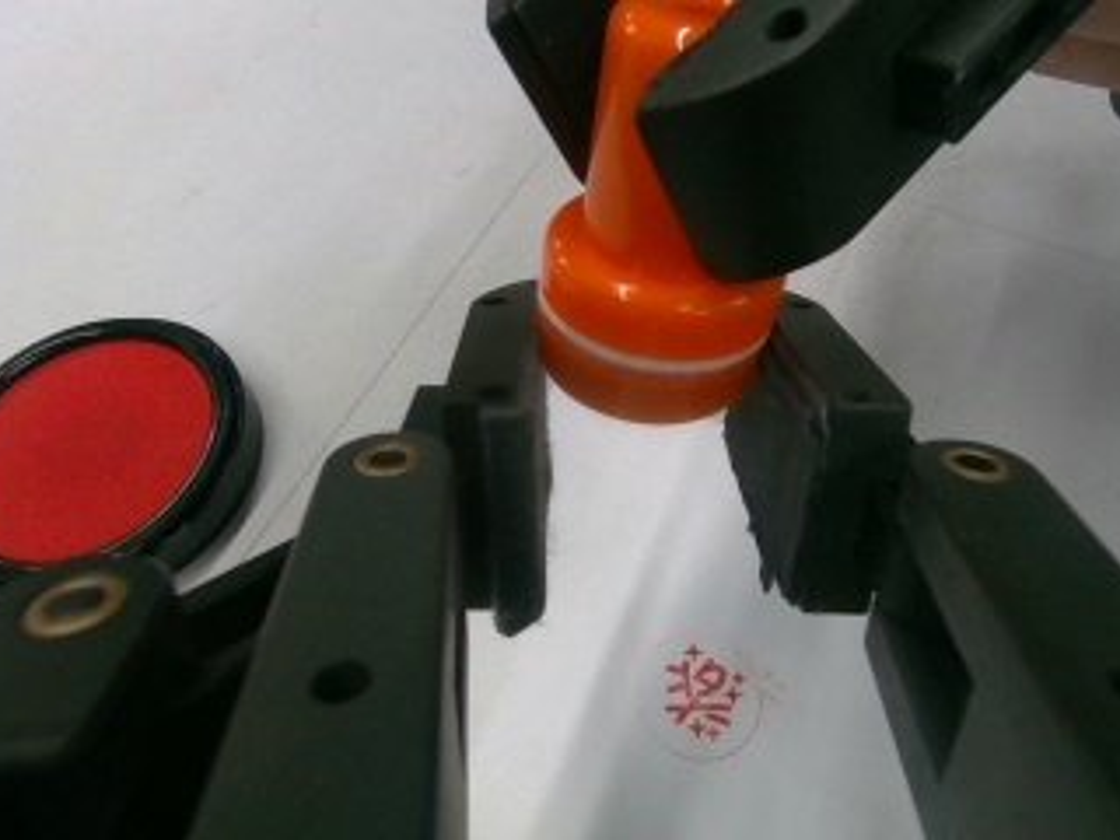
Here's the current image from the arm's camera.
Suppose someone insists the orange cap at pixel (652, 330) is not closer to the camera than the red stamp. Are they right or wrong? wrong
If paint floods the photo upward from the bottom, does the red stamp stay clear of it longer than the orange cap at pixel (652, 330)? no
